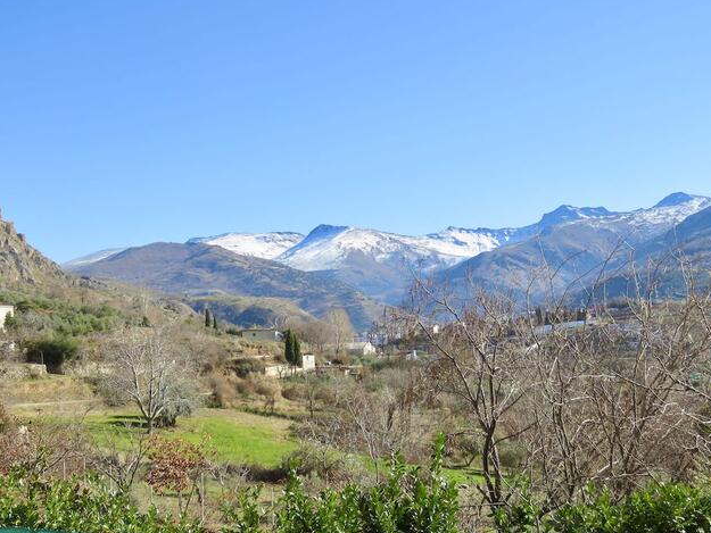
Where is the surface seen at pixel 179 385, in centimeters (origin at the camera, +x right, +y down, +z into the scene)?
(-836, 568, 3418)

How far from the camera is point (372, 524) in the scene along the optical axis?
5319 millimetres

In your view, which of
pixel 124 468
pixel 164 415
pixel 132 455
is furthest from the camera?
pixel 164 415

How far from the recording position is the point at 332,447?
71.1ft

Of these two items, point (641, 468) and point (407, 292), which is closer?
point (641, 468)

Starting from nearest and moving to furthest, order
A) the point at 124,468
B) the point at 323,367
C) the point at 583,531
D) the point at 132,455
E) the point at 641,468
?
the point at 583,531 < the point at 641,468 < the point at 124,468 < the point at 132,455 < the point at 323,367

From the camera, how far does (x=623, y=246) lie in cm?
894

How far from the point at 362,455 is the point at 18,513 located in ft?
49.7

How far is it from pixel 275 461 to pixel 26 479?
59.3 ft

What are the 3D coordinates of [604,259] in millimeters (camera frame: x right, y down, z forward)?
(2866, -76, 8272)

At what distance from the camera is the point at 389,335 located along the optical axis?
31.7ft

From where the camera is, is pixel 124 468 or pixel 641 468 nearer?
pixel 641 468

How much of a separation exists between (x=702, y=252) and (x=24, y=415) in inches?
966

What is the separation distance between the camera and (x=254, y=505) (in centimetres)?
599

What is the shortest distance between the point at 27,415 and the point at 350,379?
2070 centimetres

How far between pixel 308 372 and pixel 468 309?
46.8 m

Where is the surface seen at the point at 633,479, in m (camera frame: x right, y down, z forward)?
(2.87, 2.20, 7.38)

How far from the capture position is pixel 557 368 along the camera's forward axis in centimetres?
744

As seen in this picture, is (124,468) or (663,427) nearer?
(663,427)

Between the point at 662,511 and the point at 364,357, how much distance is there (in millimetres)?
59761

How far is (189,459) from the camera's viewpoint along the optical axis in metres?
15.8

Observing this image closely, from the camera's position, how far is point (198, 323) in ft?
259

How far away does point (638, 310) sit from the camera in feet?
26.7
